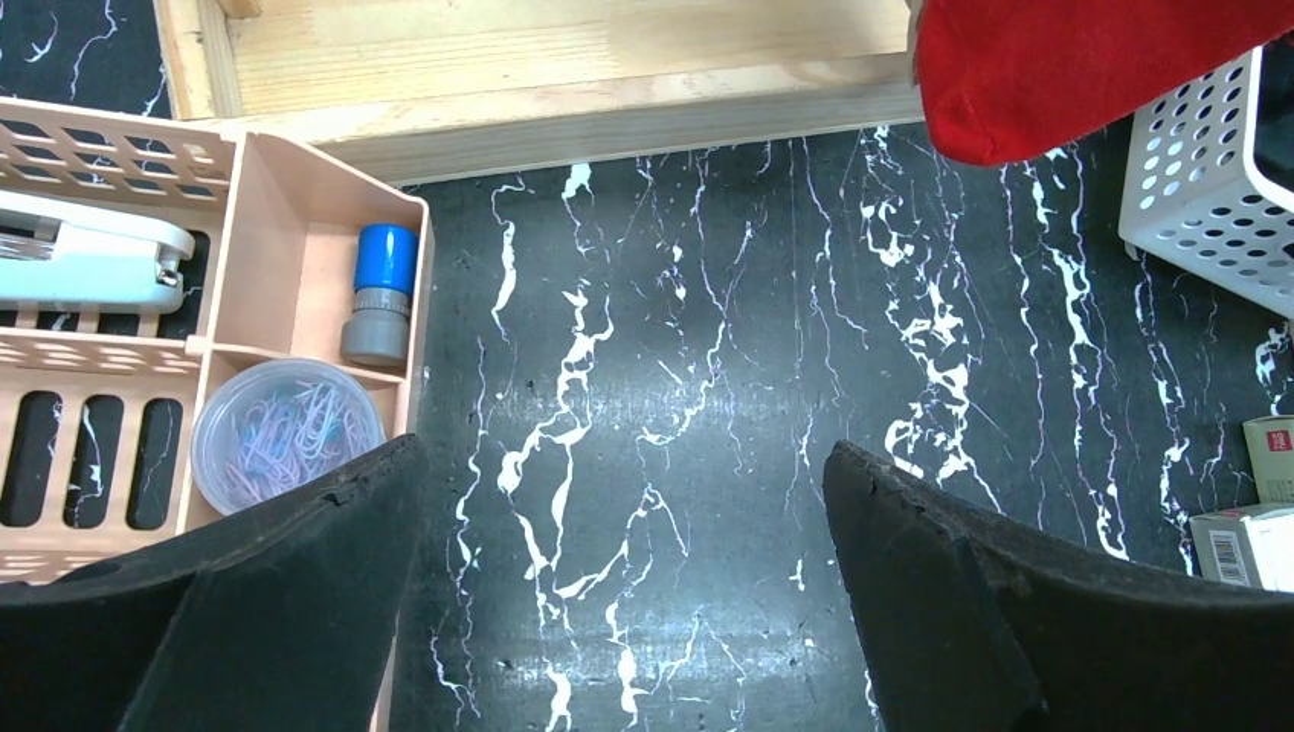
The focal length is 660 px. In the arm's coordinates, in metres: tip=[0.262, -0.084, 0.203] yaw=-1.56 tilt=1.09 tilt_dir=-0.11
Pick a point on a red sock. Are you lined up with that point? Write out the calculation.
Red sock: at (1035, 67)
Spot straight below the gripper: (545, 481)
Gap right in the picture ≈ 0.129 m
Gap up in the picture ≈ 0.122 m
Picture right, in the arm's axes = (cos(yaw), sin(yaw)) = (cos(-1.56), sin(-1.56)) = (0.011, -1.000)
Picture up, in the arm's axes = (-sin(yaw), cos(yaw)) = (1.000, 0.011)
Move = gap right × picture right + gap up × picture up = 0.129 × (0.011, -1.000) + 0.122 × (1.000, 0.011) = (0.123, -0.128) m
Target = tip + move = (0.262, -0.084) + (0.123, -0.128) = (0.385, -0.212) m
Length of the move = √(0.123² + (-0.128)²) = 0.178 m
Lined up (within 0.02 m)? 0.178 ≥ 0.02, so no
